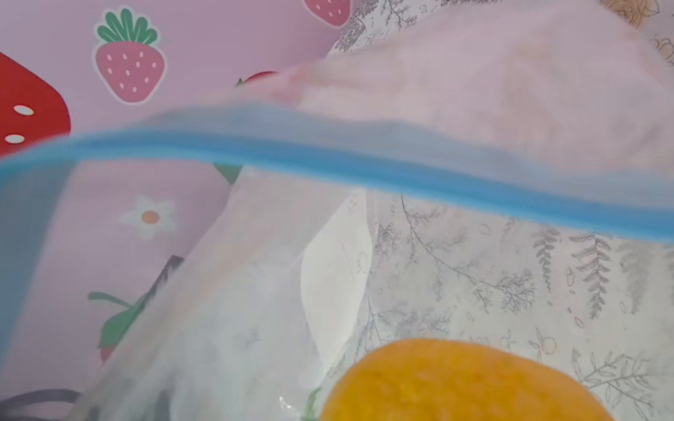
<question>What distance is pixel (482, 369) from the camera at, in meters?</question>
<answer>0.073 meters</answer>
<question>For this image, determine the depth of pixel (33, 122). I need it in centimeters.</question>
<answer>62.9 centimeters</answer>
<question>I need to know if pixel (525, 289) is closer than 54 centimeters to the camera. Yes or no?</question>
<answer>yes</answer>
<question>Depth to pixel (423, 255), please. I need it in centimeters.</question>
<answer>31.8 centimeters</answer>
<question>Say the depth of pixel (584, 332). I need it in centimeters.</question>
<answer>20.4 centimeters</answer>
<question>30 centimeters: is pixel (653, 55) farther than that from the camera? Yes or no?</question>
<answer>no</answer>
